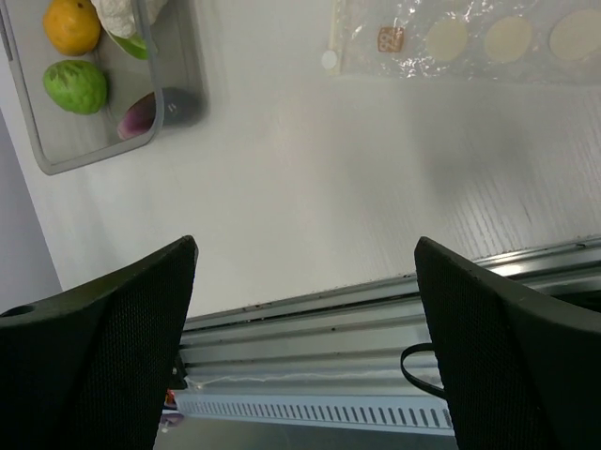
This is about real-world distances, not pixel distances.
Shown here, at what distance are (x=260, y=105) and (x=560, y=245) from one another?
1.022 ft

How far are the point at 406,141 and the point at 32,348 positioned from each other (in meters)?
0.316

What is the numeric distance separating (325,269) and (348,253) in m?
0.035

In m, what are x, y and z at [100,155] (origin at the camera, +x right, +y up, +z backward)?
(-0.256, 0.060, -0.483)

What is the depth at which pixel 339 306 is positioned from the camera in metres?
0.393

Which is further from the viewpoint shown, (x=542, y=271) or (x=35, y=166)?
(x=35, y=166)

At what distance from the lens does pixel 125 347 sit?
9.6 cm

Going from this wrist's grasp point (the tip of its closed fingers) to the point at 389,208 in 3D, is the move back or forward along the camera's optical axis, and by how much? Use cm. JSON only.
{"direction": "forward", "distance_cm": 20.2}

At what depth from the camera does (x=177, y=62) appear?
1.551 feet

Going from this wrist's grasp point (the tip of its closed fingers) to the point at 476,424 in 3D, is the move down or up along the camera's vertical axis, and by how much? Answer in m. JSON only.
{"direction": "down", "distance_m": 0.044}

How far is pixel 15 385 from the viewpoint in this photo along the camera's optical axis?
0.206ft

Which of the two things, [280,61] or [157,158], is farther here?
[157,158]

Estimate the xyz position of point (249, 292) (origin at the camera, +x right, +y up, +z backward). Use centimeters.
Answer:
(-6.3, -11.0, -46.2)

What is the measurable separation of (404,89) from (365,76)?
0.129ft

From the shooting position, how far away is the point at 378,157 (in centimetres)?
35.1

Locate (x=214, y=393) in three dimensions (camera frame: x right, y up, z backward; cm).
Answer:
(-12.4, -27.7, -52.8)

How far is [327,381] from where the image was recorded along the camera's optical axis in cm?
41.0

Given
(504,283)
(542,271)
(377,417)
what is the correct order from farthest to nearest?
(377,417) > (542,271) > (504,283)

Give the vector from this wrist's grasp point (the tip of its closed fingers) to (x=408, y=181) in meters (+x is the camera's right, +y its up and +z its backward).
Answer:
(0.099, 0.037, -0.189)

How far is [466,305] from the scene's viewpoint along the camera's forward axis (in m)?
0.106

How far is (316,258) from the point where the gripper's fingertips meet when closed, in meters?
0.256

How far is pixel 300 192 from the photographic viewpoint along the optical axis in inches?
15.81

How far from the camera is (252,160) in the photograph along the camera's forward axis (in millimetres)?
432

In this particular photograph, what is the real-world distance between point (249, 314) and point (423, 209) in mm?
258

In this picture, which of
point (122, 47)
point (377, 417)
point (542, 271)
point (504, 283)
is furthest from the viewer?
point (122, 47)

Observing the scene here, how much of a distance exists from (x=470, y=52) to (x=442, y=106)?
44mm

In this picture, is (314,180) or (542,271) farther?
(314,180)
